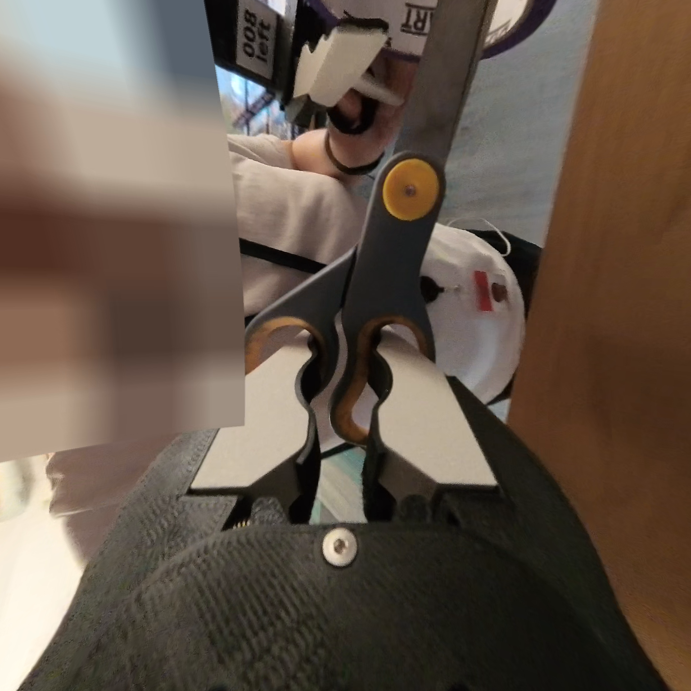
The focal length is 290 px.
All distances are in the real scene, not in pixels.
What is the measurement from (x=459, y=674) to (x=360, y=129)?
27.8 cm

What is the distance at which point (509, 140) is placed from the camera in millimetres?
1238

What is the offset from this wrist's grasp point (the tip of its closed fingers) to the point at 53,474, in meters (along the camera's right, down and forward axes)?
(-0.235, 0.117, 0.082)

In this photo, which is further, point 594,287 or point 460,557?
point 594,287

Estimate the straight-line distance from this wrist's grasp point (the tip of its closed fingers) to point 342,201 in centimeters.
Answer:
23.4

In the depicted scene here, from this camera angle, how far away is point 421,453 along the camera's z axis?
0.231 ft

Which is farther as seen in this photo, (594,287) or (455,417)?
(594,287)

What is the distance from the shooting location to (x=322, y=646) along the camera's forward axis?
40 millimetres

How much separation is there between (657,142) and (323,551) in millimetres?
220

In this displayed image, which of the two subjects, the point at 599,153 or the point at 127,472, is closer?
the point at 599,153

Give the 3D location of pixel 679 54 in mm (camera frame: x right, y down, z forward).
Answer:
(151, -131, 131)

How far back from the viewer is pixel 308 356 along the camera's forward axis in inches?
4.12

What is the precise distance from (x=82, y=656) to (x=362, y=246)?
0.353ft

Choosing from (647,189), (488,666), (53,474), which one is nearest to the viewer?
(488,666)

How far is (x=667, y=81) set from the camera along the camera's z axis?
0.134 meters

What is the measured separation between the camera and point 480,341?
0.377 meters

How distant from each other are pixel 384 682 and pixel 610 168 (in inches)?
8.78

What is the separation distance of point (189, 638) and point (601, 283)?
0.704 ft

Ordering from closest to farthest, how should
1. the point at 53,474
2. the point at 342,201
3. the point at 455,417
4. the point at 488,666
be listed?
the point at 488,666 → the point at 455,417 → the point at 53,474 → the point at 342,201

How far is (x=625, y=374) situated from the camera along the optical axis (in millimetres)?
155

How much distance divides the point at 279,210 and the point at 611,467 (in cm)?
33.0

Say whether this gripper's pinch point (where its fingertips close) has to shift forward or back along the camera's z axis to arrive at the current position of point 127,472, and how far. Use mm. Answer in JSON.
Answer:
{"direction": "forward", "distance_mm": 103}

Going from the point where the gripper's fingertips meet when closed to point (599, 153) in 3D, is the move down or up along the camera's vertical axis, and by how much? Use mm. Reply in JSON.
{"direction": "up", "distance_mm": 89}

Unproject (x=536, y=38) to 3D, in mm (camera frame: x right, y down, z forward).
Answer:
(745, -1199, 1132)

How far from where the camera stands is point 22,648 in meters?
2.077

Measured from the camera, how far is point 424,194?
0.300 ft

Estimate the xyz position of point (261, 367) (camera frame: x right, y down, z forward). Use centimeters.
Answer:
(-2.9, 0.8, 10.0)
